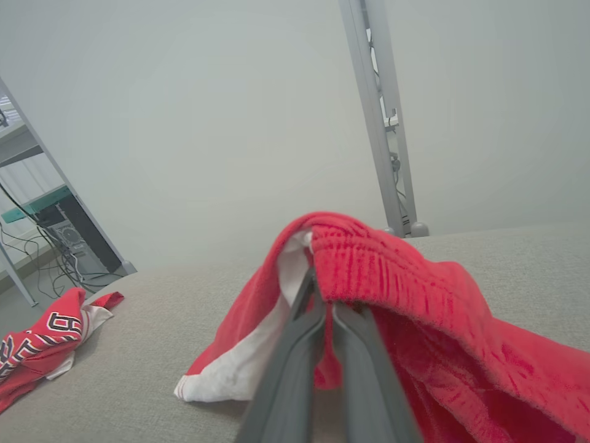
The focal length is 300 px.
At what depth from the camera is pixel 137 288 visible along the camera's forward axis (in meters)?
0.561

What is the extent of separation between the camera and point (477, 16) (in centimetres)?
47.8

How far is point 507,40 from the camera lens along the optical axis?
47.2 cm

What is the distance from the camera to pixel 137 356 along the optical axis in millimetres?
366

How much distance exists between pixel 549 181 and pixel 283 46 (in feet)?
1.861

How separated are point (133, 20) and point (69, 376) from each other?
68.3cm

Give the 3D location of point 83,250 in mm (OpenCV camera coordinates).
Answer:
(-974, 136, 1478)

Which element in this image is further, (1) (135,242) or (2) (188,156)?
(1) (135,242)

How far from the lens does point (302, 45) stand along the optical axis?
60.0cm

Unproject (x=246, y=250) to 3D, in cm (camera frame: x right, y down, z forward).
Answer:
(-13.6, 8.4, 86.8)

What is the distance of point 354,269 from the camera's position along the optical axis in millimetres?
88

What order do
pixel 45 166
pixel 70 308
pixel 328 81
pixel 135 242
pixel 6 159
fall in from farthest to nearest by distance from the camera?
pixel 45 166, pixel 6 159, pixel 135 242, pixel 328 81, pixel 70 308

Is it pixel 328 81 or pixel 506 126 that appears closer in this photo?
pixel 506 126

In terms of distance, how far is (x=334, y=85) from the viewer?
1.999 ft

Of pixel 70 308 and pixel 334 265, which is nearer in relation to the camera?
pixel 334 265

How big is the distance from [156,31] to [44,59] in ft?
1.097

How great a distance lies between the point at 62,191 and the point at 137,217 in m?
0.730

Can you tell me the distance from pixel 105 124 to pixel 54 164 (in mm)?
258

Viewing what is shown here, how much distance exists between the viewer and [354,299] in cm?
8.4

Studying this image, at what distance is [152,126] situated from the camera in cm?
78.7

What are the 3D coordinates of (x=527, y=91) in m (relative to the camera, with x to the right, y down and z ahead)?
(0.392, -0.221, 0.487)

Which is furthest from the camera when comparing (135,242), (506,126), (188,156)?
(135,242)

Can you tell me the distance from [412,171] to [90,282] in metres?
1.582
